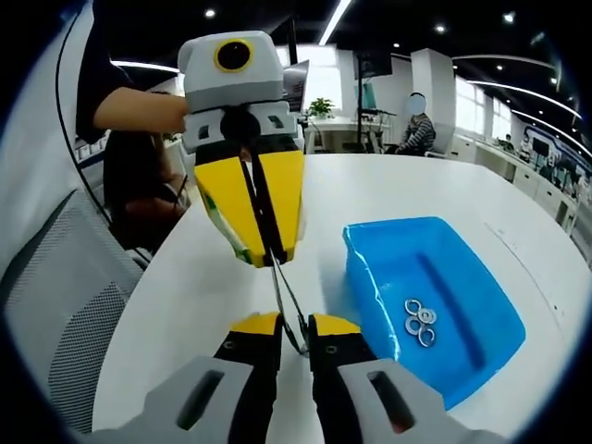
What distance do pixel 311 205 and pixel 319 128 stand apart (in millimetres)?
1873

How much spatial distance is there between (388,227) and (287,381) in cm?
16.4

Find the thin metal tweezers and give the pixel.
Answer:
(285, 294)

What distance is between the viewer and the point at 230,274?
8.07 inches

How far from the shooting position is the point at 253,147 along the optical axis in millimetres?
91

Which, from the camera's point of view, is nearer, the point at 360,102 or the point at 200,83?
the point at 200,83

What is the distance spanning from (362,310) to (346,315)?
0.016 metres

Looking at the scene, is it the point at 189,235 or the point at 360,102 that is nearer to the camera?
the point at 189,235

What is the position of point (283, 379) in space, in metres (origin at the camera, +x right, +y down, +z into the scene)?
(-0.010, 0.113, 0.110)

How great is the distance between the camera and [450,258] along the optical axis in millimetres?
155

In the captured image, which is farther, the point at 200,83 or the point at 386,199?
the point at 386,199

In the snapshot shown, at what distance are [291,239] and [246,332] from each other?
0.052m

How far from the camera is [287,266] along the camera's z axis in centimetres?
21.2

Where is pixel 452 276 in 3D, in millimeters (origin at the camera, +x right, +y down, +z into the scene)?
(160, 52, 149)

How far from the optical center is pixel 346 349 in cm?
7.0

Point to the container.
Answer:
(467,277)

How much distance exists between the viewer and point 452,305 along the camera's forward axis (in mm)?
136

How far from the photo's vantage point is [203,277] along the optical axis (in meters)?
0.201

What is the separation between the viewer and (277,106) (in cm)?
12.8
